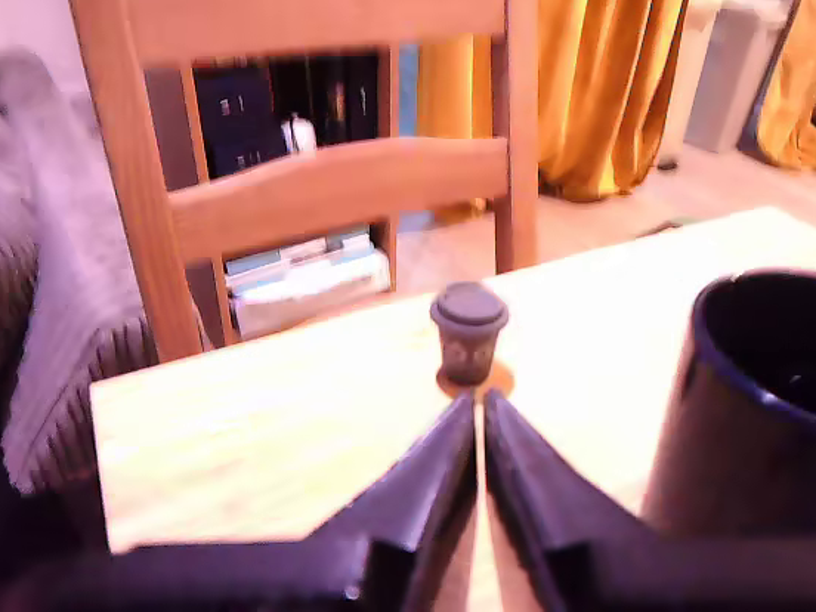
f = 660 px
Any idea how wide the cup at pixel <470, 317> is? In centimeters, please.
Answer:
Around 2.8 centimeters
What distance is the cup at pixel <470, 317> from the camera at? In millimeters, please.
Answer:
Around 291 millimeters
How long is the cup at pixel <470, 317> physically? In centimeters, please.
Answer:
Around 4.7 centimeters
